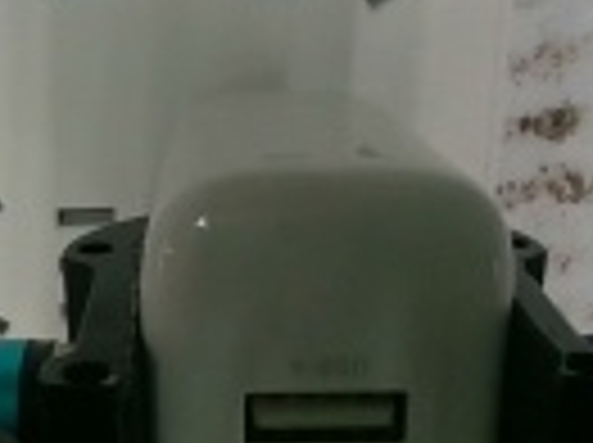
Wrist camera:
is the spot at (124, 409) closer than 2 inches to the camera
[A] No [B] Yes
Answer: [A]
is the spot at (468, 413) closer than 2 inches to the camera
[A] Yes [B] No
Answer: [B]
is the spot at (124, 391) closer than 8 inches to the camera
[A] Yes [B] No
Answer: [A]
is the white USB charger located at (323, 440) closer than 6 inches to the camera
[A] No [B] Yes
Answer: [B]
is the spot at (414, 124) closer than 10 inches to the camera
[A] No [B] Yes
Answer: [B]
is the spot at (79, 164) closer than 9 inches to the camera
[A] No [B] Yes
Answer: [B]
